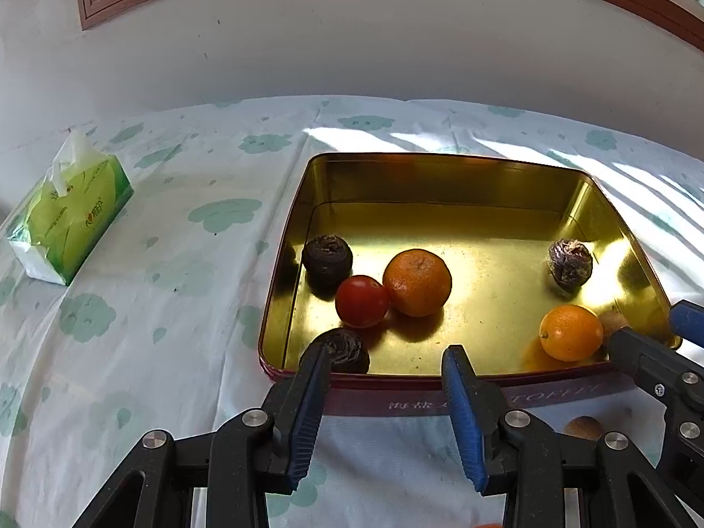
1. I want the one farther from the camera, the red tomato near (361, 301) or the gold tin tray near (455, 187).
Probably the gold tin tray.
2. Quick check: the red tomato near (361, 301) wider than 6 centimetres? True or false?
false
